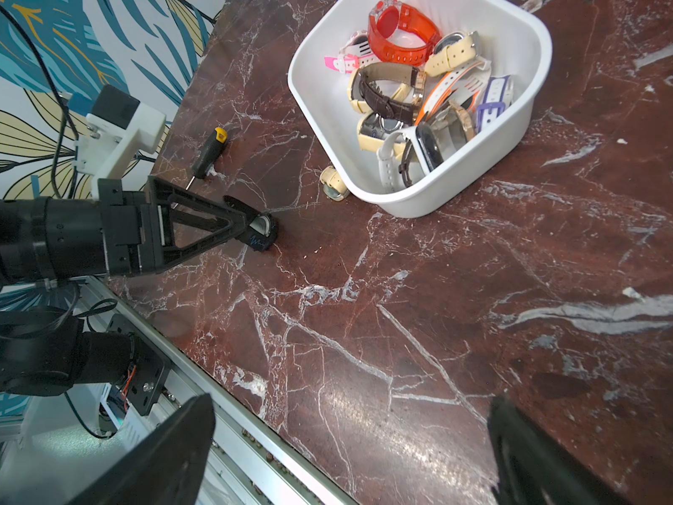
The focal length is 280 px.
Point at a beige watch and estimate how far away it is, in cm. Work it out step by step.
Pixel: (457, 48)
Edge pixels: (425, 66), (478, 37)
Apparent size = √((478 - 425)² + (66 - 37)²) = 60 px
True size ≈ 4.8 cm
Distance = focal length · true size / apparent size = 280 · 4.8 / 60 = 22.4 cm
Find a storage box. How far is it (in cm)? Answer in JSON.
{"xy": [516, 39], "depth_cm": 20.6}
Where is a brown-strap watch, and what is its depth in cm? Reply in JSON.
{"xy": [398, 72], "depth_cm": 28.6}
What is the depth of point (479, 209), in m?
0.237
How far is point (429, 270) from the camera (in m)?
0.244
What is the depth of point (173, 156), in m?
0.569
